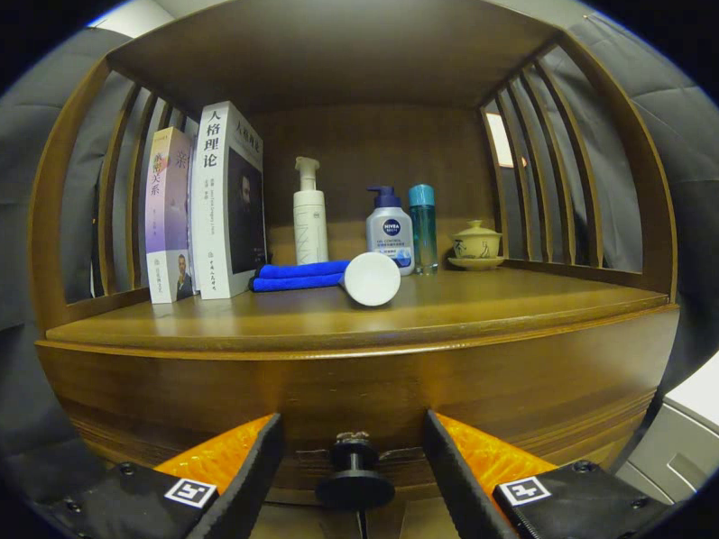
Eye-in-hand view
A rangefinder aimed at the white pump bottle at <308, 197> accidentally measured the white cylinder at <369, 280> instead. Is the resulting reading for the white pump bottle at <308, 197> too low or too high?
Answer:
too low
Sliding a ruler held flat across the picture from its bottom edge upward, which of the white pump bottle at <308, 197> or the white cylinder at <369, 280> does the ruler reach first?
Answer:
the white cylinder
